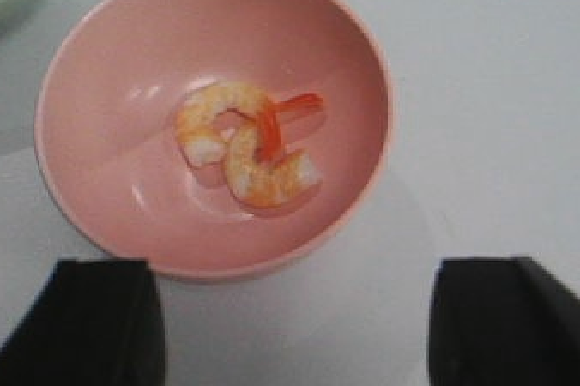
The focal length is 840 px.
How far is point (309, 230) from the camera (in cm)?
32.8
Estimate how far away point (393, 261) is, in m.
0.344
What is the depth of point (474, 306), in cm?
10.1
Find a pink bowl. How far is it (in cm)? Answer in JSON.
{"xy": [191, 28], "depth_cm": 36.5}
